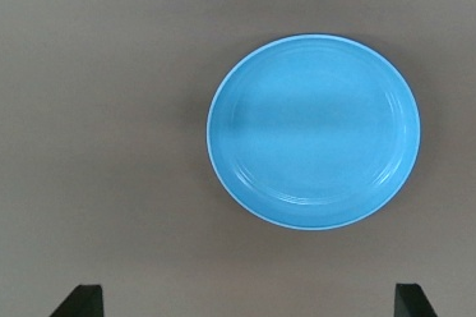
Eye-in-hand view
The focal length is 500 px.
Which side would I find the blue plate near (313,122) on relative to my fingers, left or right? Looks like right.
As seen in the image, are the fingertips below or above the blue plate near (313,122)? The fingertips appear below the blue plate near (313,122) in the image.
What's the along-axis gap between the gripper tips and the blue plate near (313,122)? Roughly 31.2 centimetres.
